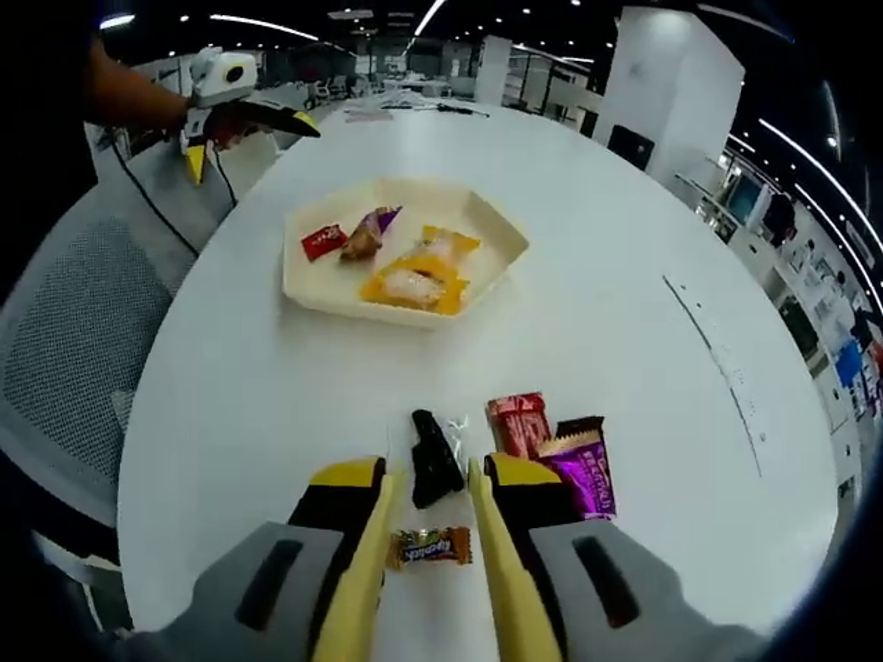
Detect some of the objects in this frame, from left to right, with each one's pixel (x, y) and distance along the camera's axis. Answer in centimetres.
- cream hexagonal tray: [327, 284]; 22.0 cm
- red candy packet: [327, 239]; 23.7 cm
- brown candy bar: [451, 542]; 11.1 cm
- red candy packet: [519, 425]; 15.5 cm
- brown candy bar: [573, 426]; 15.0 cm
- purple candy packet: [585, 468]; 12.4 cm

